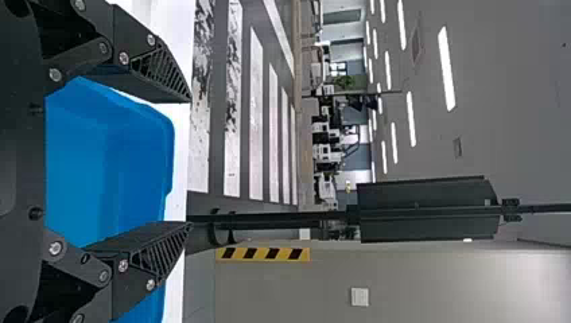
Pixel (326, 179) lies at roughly 7.73 m from the camera.
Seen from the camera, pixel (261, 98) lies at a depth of 4.22 m.
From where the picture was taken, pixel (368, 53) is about 7.21 m away.
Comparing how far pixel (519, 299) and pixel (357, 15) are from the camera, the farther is pixel (357, 15).
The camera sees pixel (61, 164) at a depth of 0.36 m.
